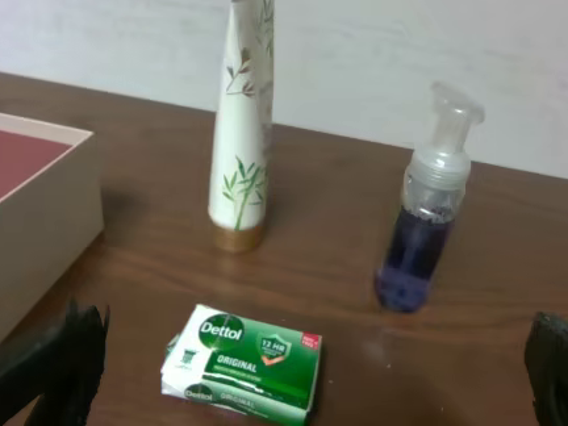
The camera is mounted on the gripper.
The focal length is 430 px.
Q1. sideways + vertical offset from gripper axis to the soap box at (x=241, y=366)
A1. 42 mm to the left, 123 mm down

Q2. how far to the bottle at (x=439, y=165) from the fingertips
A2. around 215 mm

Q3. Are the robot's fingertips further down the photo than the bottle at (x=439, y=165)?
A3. yep

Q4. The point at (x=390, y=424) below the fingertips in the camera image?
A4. yep

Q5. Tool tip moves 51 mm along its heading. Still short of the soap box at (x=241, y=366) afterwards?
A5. yep

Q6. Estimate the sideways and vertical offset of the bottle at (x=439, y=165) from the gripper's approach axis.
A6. 83 mm to the right, 34 mm down

